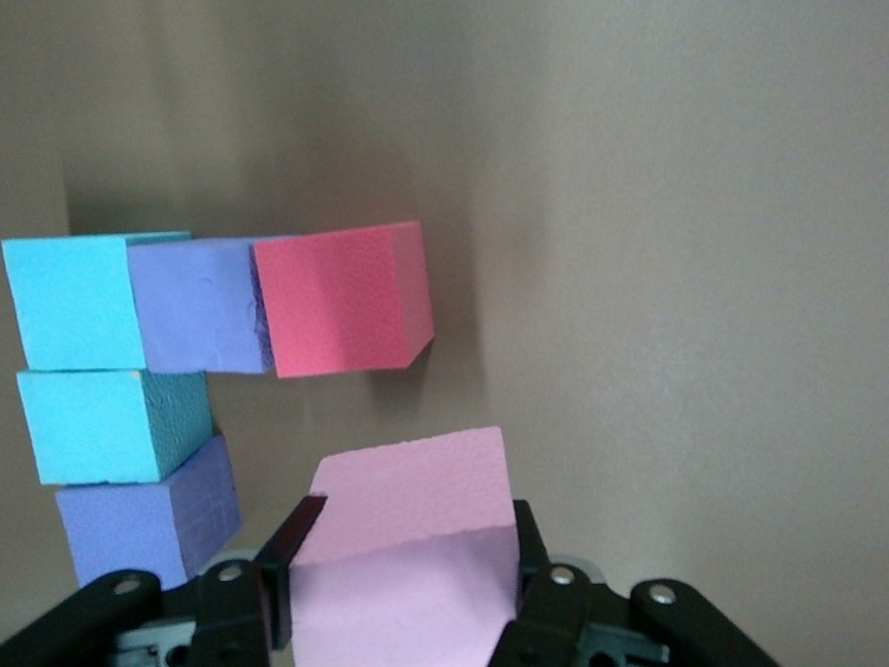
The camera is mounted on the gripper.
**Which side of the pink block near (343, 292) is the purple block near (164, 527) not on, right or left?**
Right

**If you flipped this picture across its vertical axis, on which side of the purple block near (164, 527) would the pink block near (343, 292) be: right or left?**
Left

